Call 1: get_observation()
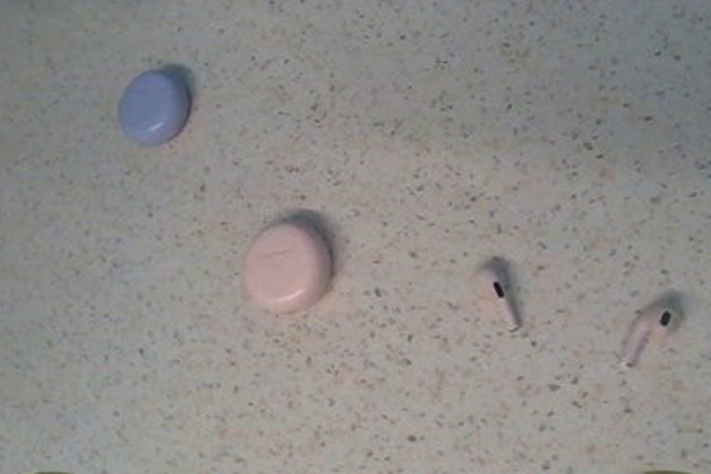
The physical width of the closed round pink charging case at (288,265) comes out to 4.8 centimetres.
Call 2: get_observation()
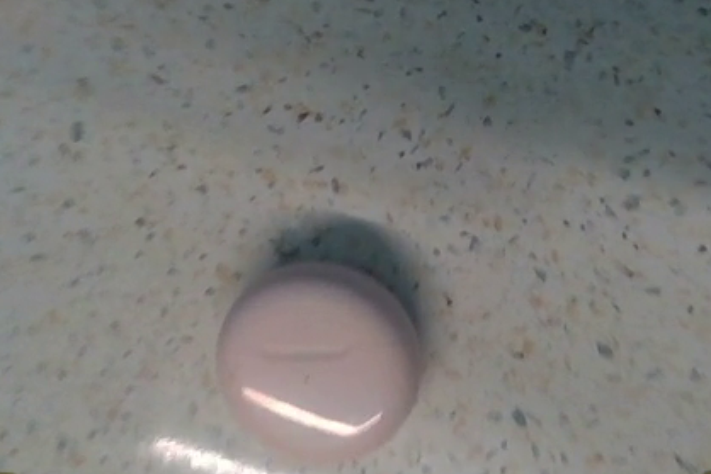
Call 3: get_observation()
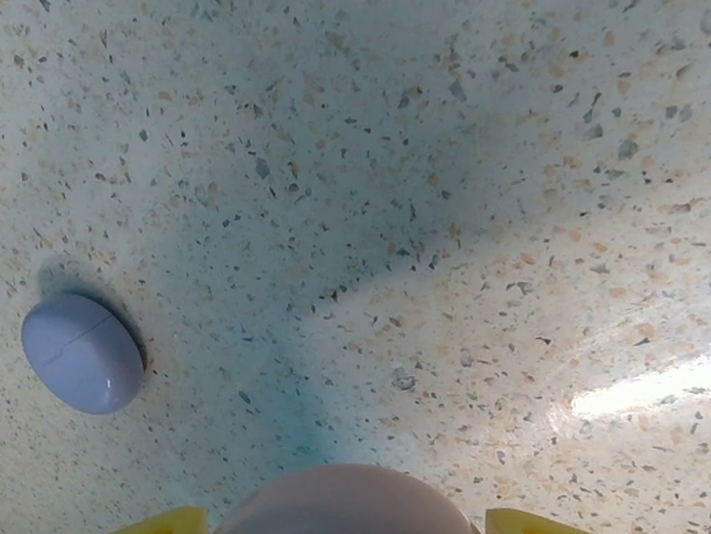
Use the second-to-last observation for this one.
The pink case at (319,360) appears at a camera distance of 15.0 centimetres.
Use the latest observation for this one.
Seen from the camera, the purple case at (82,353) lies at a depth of 18.9 centimetres.
